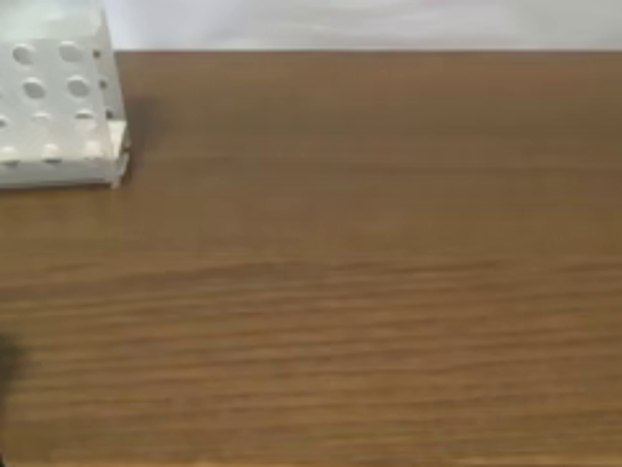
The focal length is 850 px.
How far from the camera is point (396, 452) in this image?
0.32 metres

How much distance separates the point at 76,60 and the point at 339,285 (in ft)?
0.59

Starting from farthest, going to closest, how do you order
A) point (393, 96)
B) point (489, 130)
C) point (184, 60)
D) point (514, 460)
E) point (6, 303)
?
point (184, 60), point (393, 96), point (489, 130), point (6, 303), point (514, 460)

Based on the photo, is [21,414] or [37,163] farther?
[37,163]

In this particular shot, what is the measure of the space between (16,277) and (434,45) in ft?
1.12

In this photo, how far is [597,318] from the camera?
0.37 m

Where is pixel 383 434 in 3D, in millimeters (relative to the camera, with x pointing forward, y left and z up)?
(323, -28, -77)

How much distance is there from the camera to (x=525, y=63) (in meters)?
0.60

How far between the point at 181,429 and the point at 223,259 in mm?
110

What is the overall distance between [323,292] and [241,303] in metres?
0.04

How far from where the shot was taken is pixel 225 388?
34.9 centimetres

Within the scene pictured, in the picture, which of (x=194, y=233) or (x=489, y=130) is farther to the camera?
(x=489, y=130)

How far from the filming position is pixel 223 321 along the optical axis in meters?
0.38

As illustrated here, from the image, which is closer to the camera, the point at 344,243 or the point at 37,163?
the point at 344,243

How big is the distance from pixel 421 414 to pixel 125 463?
0.11 m

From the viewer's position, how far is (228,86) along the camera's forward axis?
586mm

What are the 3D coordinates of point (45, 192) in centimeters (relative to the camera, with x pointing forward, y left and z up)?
(48.4, 14.4, 2.3)

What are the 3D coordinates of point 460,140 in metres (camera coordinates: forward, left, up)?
(0.509, -0.092, 0.057)

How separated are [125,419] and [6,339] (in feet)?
0.26

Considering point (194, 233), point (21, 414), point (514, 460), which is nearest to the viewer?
point (514, 460)

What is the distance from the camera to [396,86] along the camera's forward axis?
0.57 metres

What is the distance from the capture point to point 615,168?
47.2 centimetres

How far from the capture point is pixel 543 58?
1.972ft
